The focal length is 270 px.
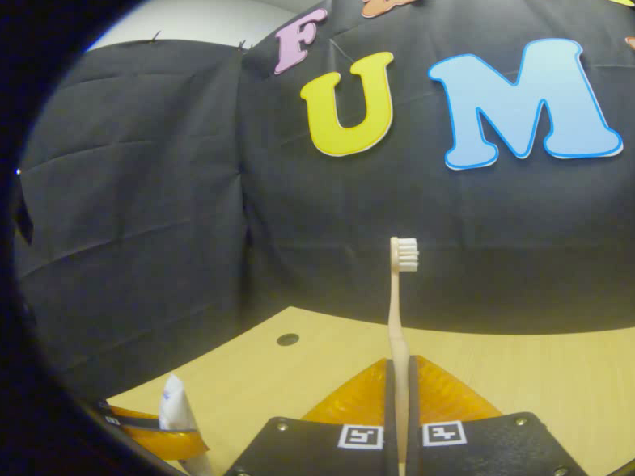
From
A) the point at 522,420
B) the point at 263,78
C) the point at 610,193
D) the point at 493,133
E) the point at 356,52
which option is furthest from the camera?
the point at 263,78

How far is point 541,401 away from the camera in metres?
0.175

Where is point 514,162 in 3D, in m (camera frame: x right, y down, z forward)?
(0.340, -0.162, 0.345)

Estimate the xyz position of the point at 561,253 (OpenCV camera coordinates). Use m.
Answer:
(0.418, 0.032, 0.302)

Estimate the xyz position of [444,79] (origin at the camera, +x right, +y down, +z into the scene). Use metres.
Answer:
(0.237, -0.394, 0.410)

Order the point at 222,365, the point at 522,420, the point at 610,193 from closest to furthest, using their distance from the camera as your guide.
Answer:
the point at 522,420, the point at 610,193, the point at 222,365

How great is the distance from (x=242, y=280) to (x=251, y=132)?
0.605 meters

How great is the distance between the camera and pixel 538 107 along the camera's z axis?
0.912ft

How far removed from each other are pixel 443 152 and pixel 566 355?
497 millimetres

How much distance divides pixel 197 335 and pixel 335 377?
2.519ft

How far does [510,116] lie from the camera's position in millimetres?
329

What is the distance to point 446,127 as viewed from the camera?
43.5 centimetres

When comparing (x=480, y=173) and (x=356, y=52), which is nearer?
(x=480, y=173)

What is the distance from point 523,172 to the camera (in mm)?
335

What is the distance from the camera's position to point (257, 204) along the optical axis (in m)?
0.935

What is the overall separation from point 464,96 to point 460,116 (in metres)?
0.054

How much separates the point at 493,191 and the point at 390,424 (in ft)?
1.543

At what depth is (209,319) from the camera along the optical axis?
893 millimetres

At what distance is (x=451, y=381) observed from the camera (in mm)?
93

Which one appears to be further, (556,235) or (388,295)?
(388,295)

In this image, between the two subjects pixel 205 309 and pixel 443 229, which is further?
pixel 205 309

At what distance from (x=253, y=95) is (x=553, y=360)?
1.223 meters

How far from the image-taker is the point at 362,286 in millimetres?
671
